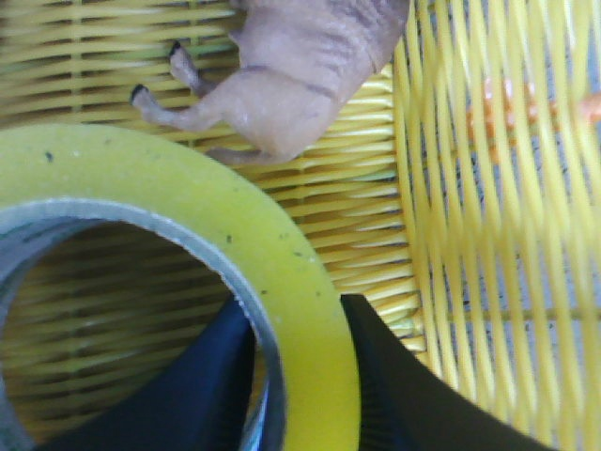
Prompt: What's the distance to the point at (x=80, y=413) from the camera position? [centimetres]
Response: roughly 13.7 cm

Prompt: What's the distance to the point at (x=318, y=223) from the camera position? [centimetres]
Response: roughly 14.9 cm

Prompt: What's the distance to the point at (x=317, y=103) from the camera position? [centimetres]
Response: roughly 12.8 cm

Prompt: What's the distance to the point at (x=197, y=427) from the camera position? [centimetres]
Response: roughly 6.1 cm

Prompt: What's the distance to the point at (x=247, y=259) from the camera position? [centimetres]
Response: roughly 8.5 cm

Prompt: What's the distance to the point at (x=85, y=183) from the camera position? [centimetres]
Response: roughly 8.2 cm

